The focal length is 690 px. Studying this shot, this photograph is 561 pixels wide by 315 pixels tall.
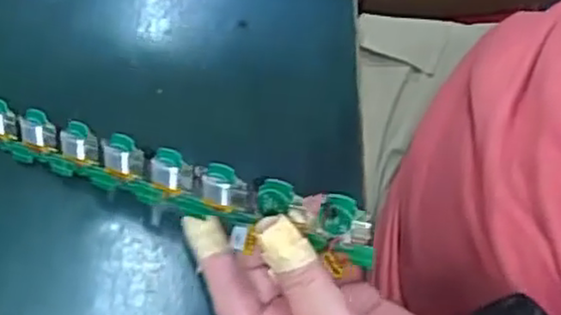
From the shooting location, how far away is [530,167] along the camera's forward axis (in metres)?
0.38

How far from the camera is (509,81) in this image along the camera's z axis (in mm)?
422

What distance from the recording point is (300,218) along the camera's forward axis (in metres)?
0.31

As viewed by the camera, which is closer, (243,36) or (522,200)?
(522,200)

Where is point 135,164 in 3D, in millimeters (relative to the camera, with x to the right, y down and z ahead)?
(-72, 3, 333)

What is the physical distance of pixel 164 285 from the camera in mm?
373

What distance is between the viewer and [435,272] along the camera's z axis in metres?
0.43

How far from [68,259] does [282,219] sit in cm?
14.0

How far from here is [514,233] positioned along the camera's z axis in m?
0.39

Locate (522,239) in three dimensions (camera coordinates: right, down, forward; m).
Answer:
(0.126, 0.044, 0.382)

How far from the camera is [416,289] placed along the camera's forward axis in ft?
1.47

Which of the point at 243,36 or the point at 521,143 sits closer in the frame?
the point at 521,143

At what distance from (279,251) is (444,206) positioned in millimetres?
177

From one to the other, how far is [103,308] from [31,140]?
10.0 cm

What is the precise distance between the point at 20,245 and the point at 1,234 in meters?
0.01

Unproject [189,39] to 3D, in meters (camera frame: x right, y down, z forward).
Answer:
(-0.058, -0.075, 0.433)

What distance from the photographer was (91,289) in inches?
14.42

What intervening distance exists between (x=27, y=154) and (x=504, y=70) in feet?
0.93

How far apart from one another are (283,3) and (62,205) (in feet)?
0.63

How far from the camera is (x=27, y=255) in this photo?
369mm
